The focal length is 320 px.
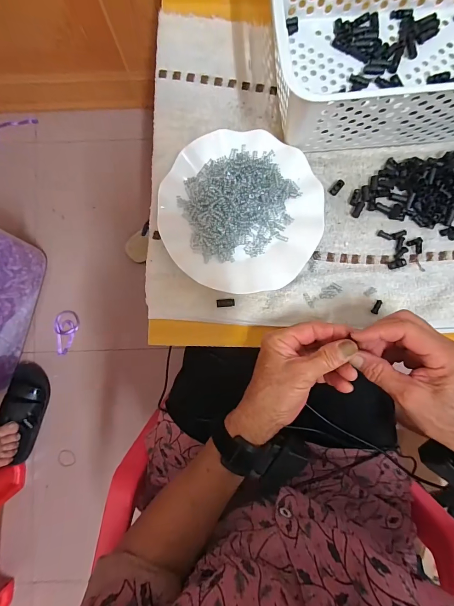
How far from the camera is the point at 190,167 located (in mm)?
364

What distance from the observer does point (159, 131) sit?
381 millimetres

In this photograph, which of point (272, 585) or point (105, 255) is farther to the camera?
point (105, 255)

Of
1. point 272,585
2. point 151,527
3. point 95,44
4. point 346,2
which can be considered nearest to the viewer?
point 272,585

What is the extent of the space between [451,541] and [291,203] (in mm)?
449

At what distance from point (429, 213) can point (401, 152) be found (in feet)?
0.260

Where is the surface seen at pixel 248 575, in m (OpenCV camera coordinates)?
(0.018, 0.227, 0.263)

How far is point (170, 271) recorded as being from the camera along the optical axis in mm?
374

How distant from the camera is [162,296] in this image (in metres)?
0.374

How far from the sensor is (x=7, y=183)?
2.861ft

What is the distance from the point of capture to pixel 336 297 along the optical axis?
373 mm

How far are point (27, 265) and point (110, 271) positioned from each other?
7.63 inches

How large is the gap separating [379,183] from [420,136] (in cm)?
6.4

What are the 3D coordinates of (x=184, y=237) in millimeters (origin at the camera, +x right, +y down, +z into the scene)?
(-49, -75, 361)

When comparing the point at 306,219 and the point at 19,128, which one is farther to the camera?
the point at 19,128

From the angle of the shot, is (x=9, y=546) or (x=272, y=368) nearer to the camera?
(x=272, y=368)

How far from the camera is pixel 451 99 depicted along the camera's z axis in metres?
0.287

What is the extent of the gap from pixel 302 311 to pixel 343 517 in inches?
8.87

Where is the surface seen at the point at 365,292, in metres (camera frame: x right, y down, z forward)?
(0.162, -0.013, 0.370)

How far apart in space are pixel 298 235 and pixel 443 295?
0.182 m

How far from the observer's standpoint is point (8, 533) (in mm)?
826

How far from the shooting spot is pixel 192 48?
39.1 cm

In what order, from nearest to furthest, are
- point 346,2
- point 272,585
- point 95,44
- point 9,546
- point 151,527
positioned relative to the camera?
point 272,585, point 151,527, point 346,2, point 95,44, point 9,546
